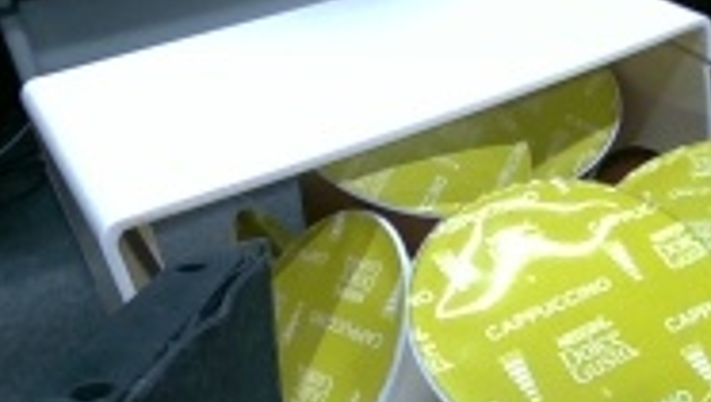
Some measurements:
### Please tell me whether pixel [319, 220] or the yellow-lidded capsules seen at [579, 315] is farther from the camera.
pixel [319, 220]

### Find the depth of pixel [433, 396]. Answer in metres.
0.137

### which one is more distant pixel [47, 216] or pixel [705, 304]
pixel [47, 216]

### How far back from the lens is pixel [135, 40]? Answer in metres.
1.803

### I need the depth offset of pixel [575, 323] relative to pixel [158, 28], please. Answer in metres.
-1.697

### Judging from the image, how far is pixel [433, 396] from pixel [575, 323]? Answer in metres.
0.028

